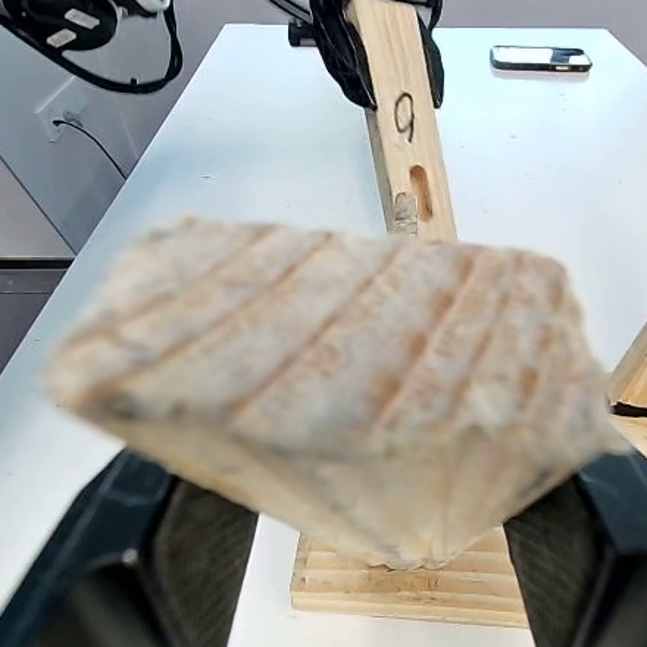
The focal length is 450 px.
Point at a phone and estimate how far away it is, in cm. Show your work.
Location: (537, 61)
Edges: (490, 58), (590, 61)
Apparent span = sqrt((590 - 490)**2 + (61 - 58)**2) = 100 px
Real span ~ 15.3 cm
Distance from the camera = focal length * real span / apparent span = 450 * 15.3 / 100 = 68.8 cm
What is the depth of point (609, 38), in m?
0.769
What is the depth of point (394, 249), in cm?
6.4
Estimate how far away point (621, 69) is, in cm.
68.1
